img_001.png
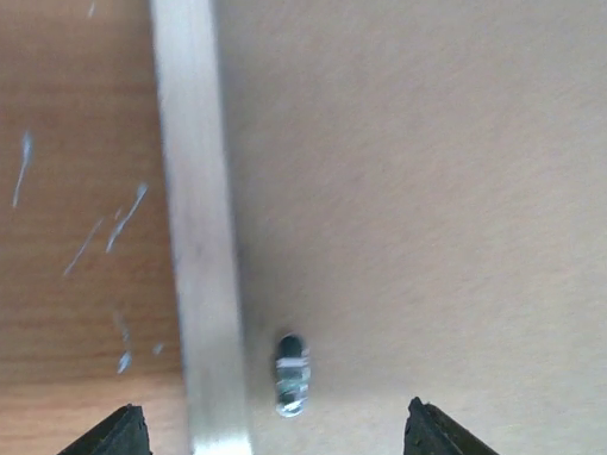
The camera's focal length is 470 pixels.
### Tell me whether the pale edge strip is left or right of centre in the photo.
Left

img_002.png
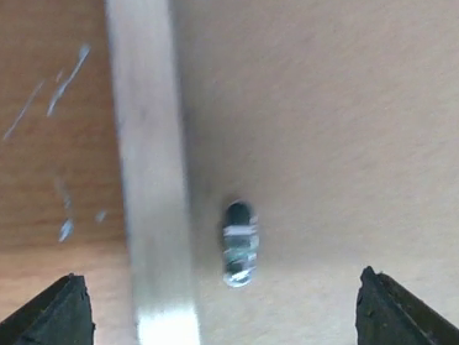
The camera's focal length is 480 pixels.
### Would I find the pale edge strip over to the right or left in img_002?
Left

